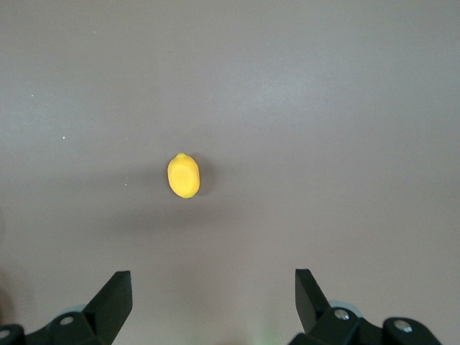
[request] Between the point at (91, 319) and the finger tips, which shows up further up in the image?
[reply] the finger tips
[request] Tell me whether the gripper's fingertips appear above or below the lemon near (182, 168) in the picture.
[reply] below
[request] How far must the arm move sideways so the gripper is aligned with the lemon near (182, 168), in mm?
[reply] left: 80
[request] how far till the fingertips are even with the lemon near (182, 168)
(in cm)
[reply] 38.0
